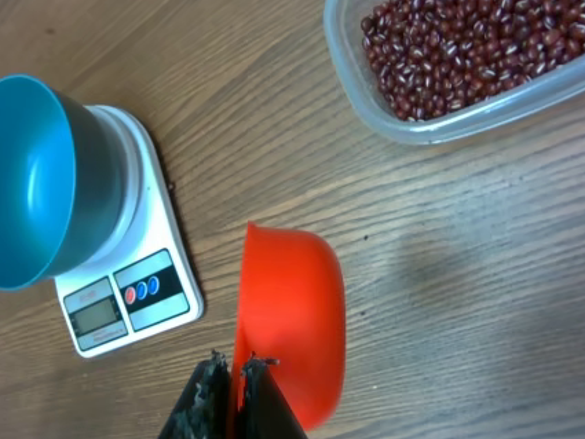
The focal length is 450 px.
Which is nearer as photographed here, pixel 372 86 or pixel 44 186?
pixel 372 86

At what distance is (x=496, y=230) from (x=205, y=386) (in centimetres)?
24.2

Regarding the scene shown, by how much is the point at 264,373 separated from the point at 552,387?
0.790 ft

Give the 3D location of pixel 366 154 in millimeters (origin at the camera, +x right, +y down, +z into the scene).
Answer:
(50, -44, 313)

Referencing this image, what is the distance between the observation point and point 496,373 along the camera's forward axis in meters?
0.27

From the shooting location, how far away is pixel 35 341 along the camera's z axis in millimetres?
455

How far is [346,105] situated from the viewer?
320mm

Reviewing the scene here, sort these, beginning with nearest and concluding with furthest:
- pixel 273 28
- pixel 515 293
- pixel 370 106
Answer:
1. pixel 370 106
2. pixel 515 293
3. pixel 273 28

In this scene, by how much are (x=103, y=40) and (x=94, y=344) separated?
0.975 feet

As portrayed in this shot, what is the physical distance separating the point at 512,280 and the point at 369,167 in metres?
0.11

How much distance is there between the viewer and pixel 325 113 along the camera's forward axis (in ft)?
1.07

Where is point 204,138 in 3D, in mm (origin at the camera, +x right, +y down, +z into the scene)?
(-74, -68, 371)

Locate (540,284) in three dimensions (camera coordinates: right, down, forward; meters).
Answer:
(0.139, 0.037, 0.267)

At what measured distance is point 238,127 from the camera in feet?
1.17

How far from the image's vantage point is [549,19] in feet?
0.75

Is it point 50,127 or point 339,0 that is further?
point 50,127

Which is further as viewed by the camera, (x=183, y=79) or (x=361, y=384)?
(x=183, y=79)

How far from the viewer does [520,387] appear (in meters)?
0.27

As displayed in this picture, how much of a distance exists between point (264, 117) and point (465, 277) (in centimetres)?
18.2

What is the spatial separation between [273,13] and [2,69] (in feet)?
1.22

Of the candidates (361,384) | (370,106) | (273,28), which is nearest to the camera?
(370,106)

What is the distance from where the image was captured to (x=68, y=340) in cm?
43.3

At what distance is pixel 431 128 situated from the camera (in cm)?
22.4
